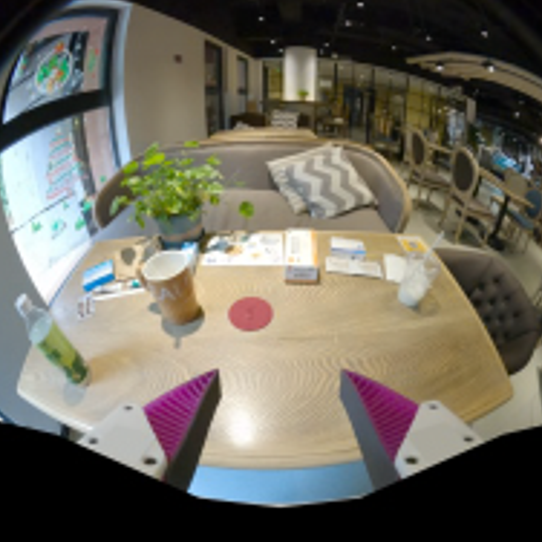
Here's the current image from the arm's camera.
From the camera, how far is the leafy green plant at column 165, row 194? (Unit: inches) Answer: Its depth is about 22.2in.
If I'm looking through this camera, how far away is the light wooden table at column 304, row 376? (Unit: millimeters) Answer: 392mm, roughly.
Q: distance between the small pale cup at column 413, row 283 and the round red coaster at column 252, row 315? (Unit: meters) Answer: About 0.346m, straight-line.
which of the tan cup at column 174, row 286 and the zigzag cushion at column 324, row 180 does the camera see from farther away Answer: The zigzag cushion sits farther back.
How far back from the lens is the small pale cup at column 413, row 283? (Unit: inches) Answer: The small pale cup at column 413, row 283 sits about 18.6in away.
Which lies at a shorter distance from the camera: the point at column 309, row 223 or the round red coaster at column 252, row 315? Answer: The round red coaster at column 252, row 315.
